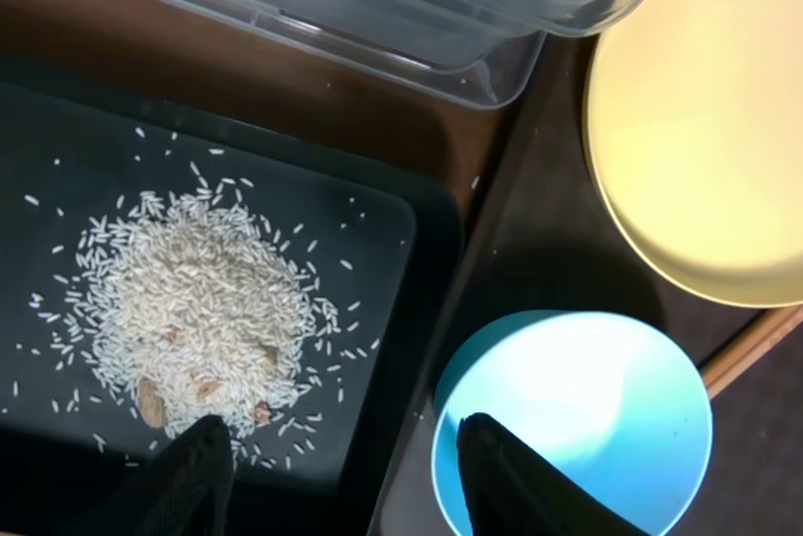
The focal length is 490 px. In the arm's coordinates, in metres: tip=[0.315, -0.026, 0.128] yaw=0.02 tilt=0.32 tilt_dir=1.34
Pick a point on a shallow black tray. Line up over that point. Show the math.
Shallow black tray: pixel (8, 471)
Where the gripper would land: (316, 297)
Error right in the picture: about -0.148 m
Error up in the picture: about -0.084 m
Picture right, in the arm's axes = (cos(yaw), sin(yaw)) = (cos(0.02), sin(0.02)) = (1.000, 0.020)
Picture up, in the arm's axes = (-sin(yaw), cos(yaw)) = (-0.020, 1.000)
Move = error right * picture right + error up * picture up = -0.148 * (1.000, 0.020) + (-0.084) * (-0.020, 1.000) = (-0.146, -0.087) m
New position = tip + move = (0.315, -0.026) + (-0.146, -0.087) = (0.169, -0.113) m
Length of the move = sqrt((-0.146)^2 + (-0.087)^2) = 0.170 m
Lined up already (within 0.02 m)? 0.170 >= 0.02, so no
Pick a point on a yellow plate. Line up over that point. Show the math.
Yellow plate: pixel (699, 96)
Where the gripper would land: (316, 297)
Error right in the picture: about 0.175 m
Error up in the picture: about 0.095 m
Picture right, in the arm's axes = (cos(yaw), sin(yaw)) = (cos(0.02), sin(0.02)) = (1.000, 0.020)
Picture up, in the arm's axes = (-sin(yaw), cos(yaw)) = (-0.020, 1.000)
Move = error right * picture right + error up * picture up = 0.175 * (1.000, 0.020) + 0.095 * (-0.020, 1.000) = (0.173, 0.099) m
New position = tip + move = (0.315, -0.026) + (0.173, 0.099) = (0.488, 0.073) m
Length of the move = sqrt(0.173^2 + 0.099^2) = 0.199 m
Lined up already (within 0.02 m)? 0.199 >= 0.02, so no
